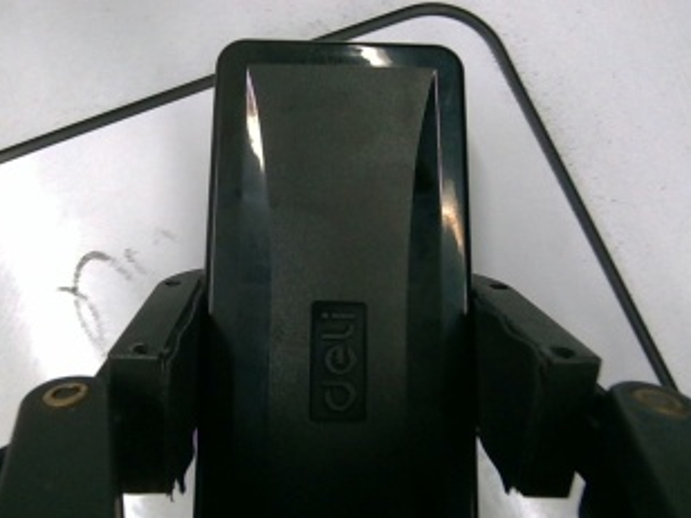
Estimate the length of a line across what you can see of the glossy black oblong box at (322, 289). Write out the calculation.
Actual span ~ 4.1 cm
Edge pixels: (210, 287), (465, 293)
Span in pixels = sqrt((465 - 210)**2 + (293 - 287)**2) = 255 px
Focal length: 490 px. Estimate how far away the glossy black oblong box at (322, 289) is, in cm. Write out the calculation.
Depth = focal length * actual span / span in pixels = 490 * 4.1 / 255 = 7.9 cm
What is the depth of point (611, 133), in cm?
13.0
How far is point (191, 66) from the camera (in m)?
0.128
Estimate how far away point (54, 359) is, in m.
0.112
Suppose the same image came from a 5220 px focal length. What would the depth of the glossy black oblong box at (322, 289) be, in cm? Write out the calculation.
Depth = focal length * actual span / span in pixels = 5220 * 4.1 / 255 = 83.9 cm
